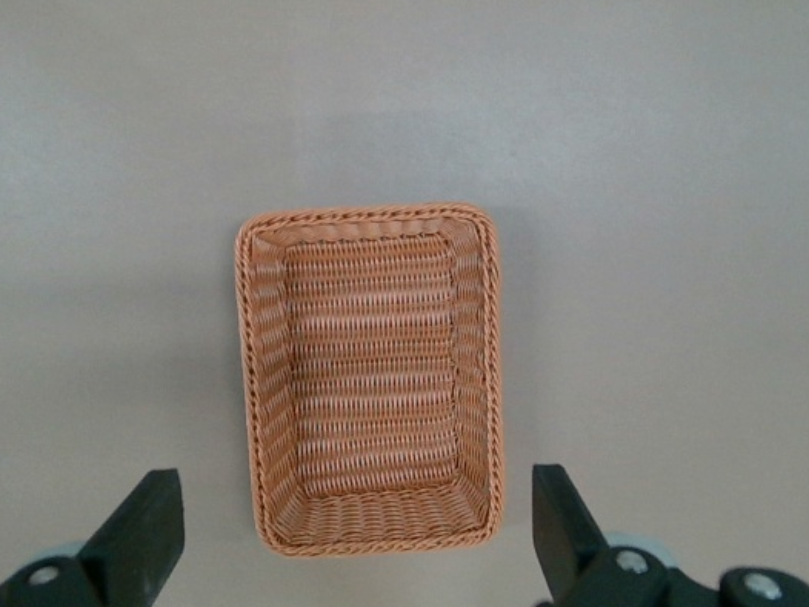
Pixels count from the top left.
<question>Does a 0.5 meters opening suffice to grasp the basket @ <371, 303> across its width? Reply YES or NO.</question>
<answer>YES</answer>
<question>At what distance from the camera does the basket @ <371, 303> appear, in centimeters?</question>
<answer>About 61.6 centimeters.</answer>
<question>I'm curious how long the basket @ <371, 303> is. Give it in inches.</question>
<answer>I'd put the basket @ <371, 303> at 13.3 inches.</answer>
